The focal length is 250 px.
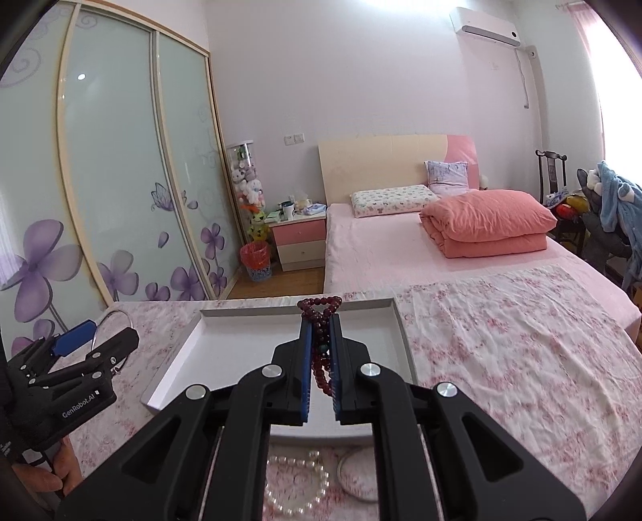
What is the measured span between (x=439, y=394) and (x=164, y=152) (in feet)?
5.69

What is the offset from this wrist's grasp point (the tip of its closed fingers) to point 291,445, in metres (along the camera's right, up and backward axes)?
(-0.030, -0.149, -0.065)

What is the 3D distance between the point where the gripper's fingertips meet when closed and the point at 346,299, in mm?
299

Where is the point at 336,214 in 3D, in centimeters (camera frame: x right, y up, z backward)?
(12.3, 35.4, -190.2)

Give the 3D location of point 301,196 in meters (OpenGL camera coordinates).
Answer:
(-0.176, 0.590, -2.229)

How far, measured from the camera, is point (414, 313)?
35.7 cm

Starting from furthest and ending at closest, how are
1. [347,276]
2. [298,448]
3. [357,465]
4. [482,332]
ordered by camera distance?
[347,276] > [482,332] > [298,448] > [357,465]

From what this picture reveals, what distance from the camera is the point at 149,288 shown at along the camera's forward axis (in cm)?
110.9

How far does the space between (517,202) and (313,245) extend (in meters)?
1.53

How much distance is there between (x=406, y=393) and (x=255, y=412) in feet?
0.15

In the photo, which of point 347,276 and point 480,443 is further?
point 347,276

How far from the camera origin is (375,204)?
1725 millimetres

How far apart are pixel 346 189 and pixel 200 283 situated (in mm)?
1421

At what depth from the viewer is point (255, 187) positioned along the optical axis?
203.5cm

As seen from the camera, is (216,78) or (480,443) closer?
(480,443)

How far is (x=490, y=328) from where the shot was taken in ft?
0.94

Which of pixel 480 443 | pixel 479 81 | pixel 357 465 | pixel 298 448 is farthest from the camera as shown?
pixel 479 81

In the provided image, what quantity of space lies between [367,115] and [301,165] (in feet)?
2.49

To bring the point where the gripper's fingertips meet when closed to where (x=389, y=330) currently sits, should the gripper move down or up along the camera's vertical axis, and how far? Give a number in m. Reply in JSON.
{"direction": "down", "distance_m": 0.062}

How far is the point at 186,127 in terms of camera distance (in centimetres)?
146.6

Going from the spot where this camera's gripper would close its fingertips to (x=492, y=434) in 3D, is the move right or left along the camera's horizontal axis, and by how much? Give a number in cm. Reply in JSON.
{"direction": "right", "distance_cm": 4.7}

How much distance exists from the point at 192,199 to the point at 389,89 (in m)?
1.88

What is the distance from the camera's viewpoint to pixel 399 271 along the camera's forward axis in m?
1.06

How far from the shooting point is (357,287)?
101.0cm

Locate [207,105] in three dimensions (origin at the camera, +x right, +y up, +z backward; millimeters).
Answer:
(-1024, 1400, -1743)

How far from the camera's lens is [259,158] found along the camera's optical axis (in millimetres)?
2096

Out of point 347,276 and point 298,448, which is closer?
point 298,448
